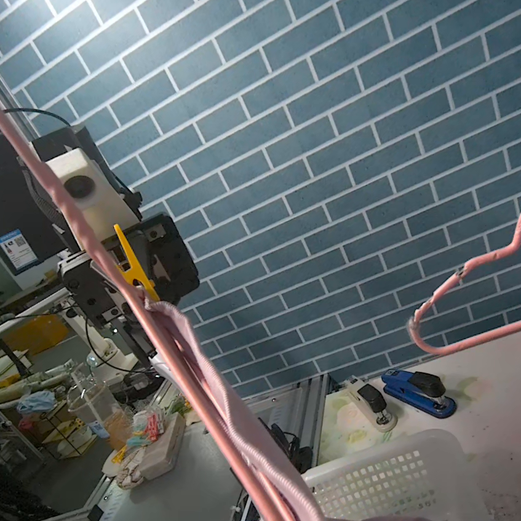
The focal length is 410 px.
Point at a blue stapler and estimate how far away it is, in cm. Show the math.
Pixel: (418, 389)
Endpoints: (384, 372), (455, 405)
Apparent span = sqrt((455 - 384)^2 + (405 - 372)^2) = 78 px
Actual span ≈ 13.6 cm
Depth = focal length * actual span / apparent span = 410 * 13.6 / 78 = 71.5 cm
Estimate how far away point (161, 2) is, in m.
0.625
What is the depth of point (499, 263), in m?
0.781
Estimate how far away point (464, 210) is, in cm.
74.0
